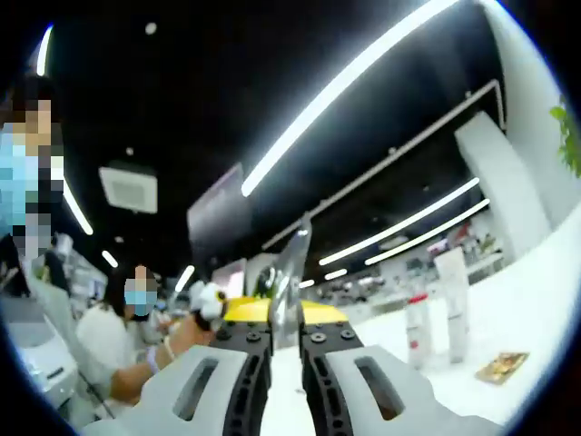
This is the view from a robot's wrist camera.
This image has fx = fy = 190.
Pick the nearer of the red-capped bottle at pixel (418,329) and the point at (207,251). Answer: The red-capped bottle at pixel (418,329), by the look of it.
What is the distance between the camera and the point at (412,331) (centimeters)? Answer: Estimated at 22.1cm.
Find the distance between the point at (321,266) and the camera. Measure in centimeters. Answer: It's 564.6cm away.
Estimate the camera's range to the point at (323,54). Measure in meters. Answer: It's roughly 1.403m from the lens.
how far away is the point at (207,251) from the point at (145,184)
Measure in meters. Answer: About 1.962m apart.
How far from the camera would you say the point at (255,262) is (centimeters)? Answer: 513.6cm, roughly.
